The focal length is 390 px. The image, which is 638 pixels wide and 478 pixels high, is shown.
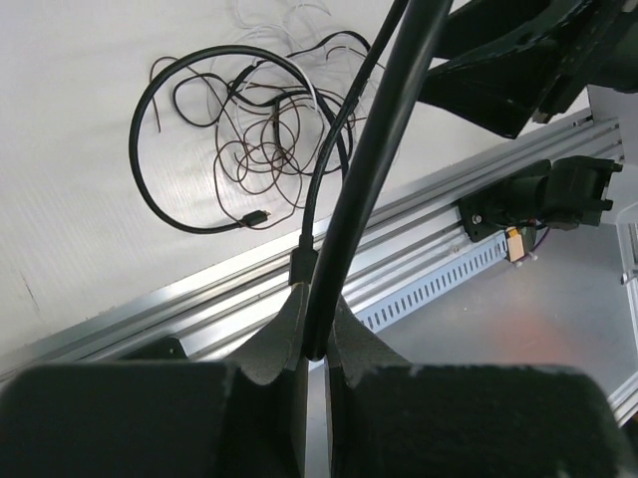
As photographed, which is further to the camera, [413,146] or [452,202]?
[452,202]

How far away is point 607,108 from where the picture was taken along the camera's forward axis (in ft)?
2.306

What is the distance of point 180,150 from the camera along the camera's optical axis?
0.400 metres

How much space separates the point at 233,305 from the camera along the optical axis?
0.435m

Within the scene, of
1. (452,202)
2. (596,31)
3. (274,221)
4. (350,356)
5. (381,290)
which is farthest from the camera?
(452,202)

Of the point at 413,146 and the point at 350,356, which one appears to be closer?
the point at 350,356

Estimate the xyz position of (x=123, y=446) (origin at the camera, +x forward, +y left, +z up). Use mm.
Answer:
(30, 15, -16)

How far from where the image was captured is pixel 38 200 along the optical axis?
13.86 inches

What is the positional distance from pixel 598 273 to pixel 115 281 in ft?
2.585

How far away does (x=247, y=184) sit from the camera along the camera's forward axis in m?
0.432

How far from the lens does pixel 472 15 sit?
0.266 meters

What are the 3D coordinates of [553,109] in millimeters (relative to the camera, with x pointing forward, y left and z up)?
(247, -148, 87)

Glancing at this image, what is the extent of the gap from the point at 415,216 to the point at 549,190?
0.562ft

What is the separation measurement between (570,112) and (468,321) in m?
0.400

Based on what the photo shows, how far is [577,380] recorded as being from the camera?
0.033 meters

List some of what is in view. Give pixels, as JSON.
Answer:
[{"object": "black cable", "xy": [384, 139]}]

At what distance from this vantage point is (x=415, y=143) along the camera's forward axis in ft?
1.714

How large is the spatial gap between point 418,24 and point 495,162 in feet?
1.899
